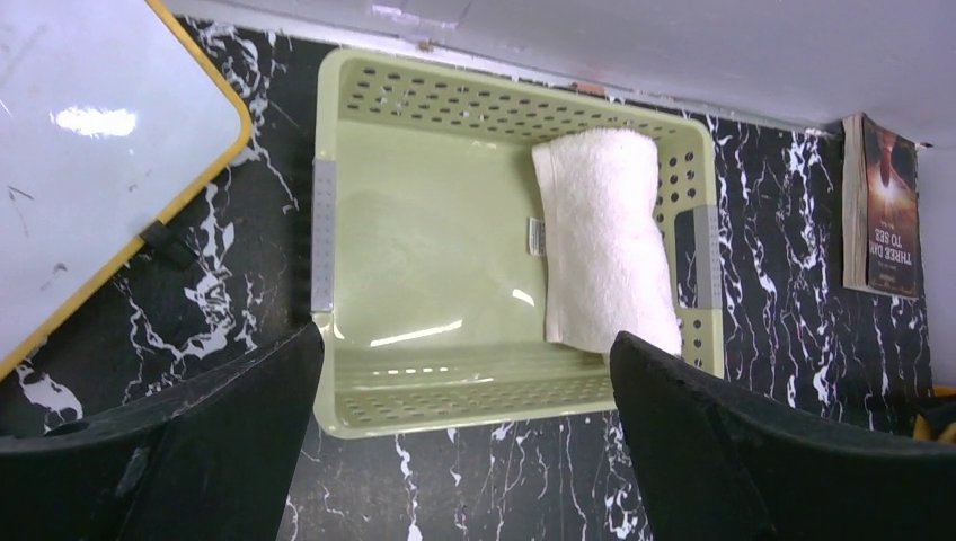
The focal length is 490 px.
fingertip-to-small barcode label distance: 260 mm
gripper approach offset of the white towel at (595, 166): 210 mm
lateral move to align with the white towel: 93 mm right
